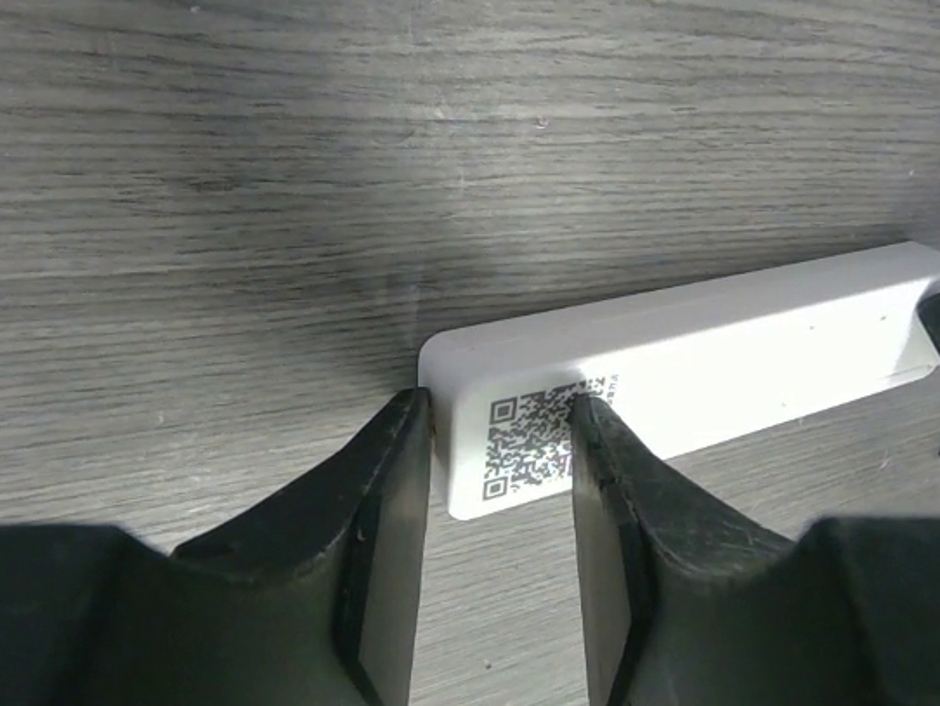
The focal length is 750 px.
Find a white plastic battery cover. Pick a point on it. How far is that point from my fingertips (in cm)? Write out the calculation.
Where the fingertips would meet: at (495, 404), depth ≈ 14.9 cm
White plastic battery cover: at (718, 358), depth ≈ 15.7 cm
Ahead = object depth − fingertip depth = 15.7 − 14.9 = 0.8 cm
Right of the fingertips ≈ 4.7 cm
Down from the fingertips ≈ -0.9 cm
Total distance = √(ahead² + right² + down²) = √(0.8² + 4.7² + (-0.9)²) = 4.9 cm
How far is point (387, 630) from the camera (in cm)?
8.4
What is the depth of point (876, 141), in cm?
17.7
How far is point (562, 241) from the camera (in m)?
0.150
